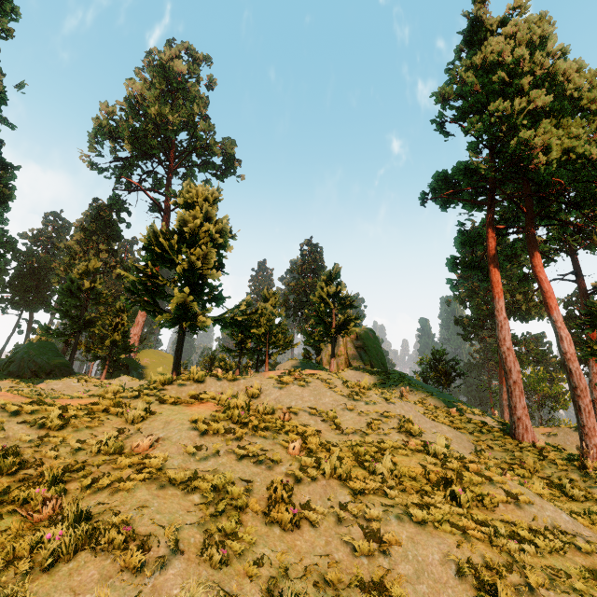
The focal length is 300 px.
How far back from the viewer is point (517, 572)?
4.39 metres

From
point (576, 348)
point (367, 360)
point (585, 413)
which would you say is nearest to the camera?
point (585, 413)

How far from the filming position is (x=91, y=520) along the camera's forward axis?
398 cm

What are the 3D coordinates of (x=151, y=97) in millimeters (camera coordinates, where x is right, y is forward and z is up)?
(-21195, 43062, 29000)

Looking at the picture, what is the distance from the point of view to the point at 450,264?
57.5 feet

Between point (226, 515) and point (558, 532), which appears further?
point (558, 532)

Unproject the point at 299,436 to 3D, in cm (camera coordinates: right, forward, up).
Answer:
(4, 783, -361)

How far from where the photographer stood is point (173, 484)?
4840 millimetres

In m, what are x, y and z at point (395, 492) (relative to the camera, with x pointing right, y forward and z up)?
(1.87, 5.72, -3.73)

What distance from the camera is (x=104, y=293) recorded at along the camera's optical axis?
1519 inches

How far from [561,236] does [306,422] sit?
3207cm

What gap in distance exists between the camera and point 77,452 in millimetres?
5547

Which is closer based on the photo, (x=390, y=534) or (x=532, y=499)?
(x=390, y=534)

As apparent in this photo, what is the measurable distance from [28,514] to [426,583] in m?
5.49

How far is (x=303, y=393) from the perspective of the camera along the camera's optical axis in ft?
35.7

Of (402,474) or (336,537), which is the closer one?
(336,537)

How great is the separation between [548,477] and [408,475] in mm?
5968

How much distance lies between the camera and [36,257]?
58625 mm

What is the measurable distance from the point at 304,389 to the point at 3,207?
40.5 meters

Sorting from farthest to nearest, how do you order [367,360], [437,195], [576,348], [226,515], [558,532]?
[367,360]
[437,195]
[576,348]
[558,532]
[226,515]

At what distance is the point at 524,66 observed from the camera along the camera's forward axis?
15359 mm

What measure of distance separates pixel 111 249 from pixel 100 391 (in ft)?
150

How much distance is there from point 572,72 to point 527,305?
140ft
